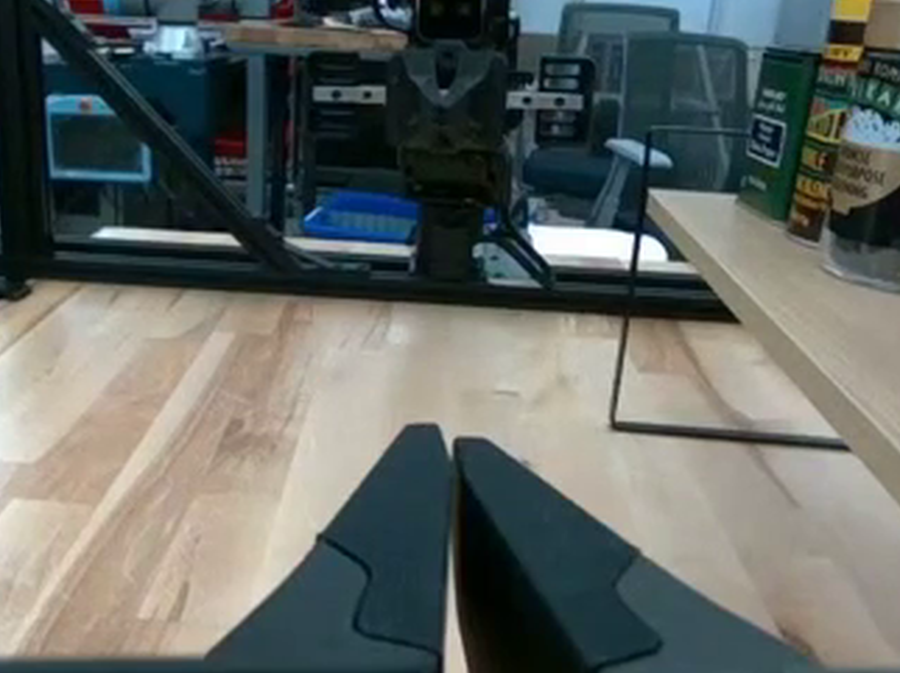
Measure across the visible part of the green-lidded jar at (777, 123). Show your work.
Actual size ≈ 7.7 cm
Endpoints: (761, 211), (792, 52)
Size in the image = √((792 − 761)² + (211 − 52)²) = 162 px
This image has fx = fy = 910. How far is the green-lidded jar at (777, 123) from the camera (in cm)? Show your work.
Distance from the camera = focal length × actual size ÷ size in the image = 910 × 7.7 ÷ 162 = 43.3 cm
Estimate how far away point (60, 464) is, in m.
0.482
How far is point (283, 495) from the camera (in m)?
0.464
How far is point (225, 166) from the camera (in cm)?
299.3
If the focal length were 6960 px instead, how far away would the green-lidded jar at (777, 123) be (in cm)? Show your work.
Distance from the camera = focal length × actual size ÷ size in the image = 6960 × 7.7 ÷ 162 = 330.8 cm
